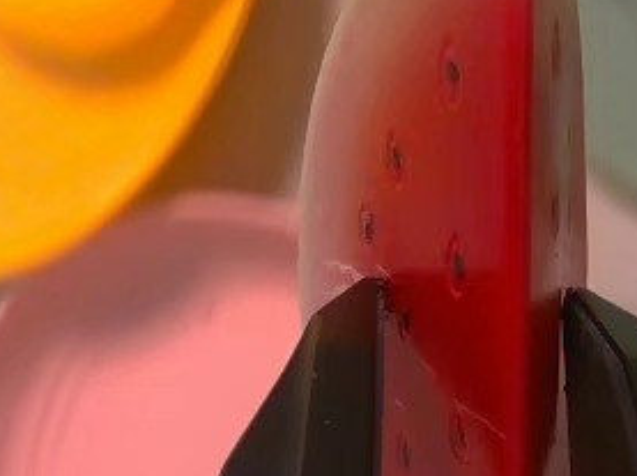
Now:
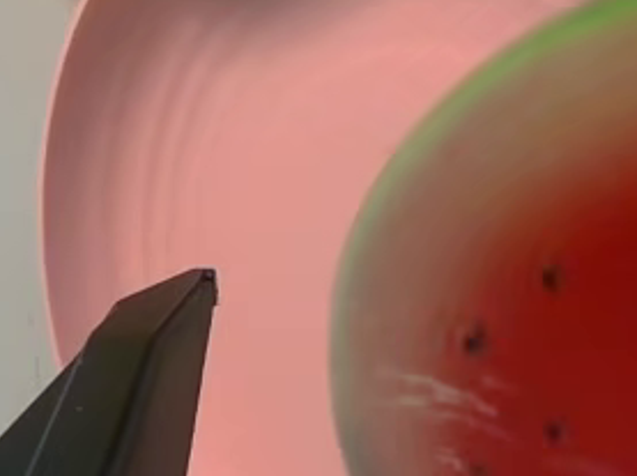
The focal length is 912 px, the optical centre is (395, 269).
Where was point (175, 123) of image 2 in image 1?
[59, 435]
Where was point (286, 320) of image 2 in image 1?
out of view
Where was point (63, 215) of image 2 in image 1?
out of view
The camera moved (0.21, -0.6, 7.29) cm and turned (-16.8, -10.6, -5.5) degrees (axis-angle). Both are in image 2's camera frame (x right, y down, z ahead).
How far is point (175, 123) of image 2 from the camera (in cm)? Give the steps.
In image 1: (59, 435)
Lens distortion: small
Corrected for the turn = (59, 435) rotated by (16.8, 10.6, 5.5) degrees = (241, 140)
Disparity in x = 241 - 175 = 66 px
Pixels from centre = 241 - 395 = -154 px
Depth = (focal length × move right - pixels from centre × move ahead) / disparity = (912 × 0.21 - (-154) × 7.29) / 66 = (191.52 - (-1122.66)) / 66 = 1314.18 / 66 = 19.9 cm
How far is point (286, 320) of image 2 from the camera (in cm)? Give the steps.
In image 1: out of view, so can't triangulate
Depth ≈ 19.9 cm
